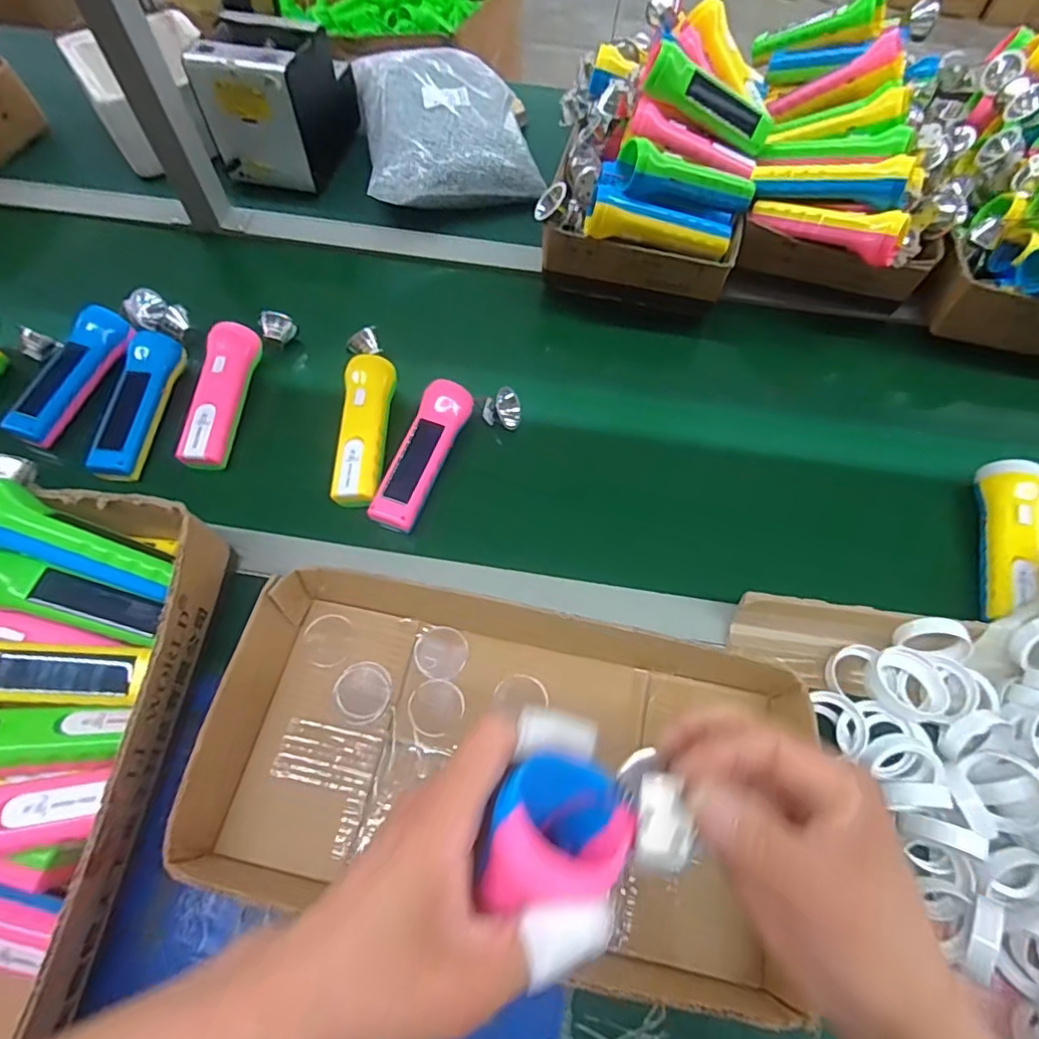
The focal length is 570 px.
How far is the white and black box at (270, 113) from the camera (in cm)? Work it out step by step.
Opposite edges: (270, 15), (270, 188)
Actual span ≈ 21.7 cm
Span in the image = 188 - 15 = 173 px
Depth = focal length * actual span / span in the image = 570 * 21.7 / 173 = 71.5 cm
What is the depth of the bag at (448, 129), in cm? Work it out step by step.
Opposite edges: (368, 184), (546, 184)
Actual span ≈ 23.7 cm
Span in the image = 546 - 368 = 178 px
Depth = focal length * actual span / span in the image = 570 * 23.7 / 178 = 75.9 cm
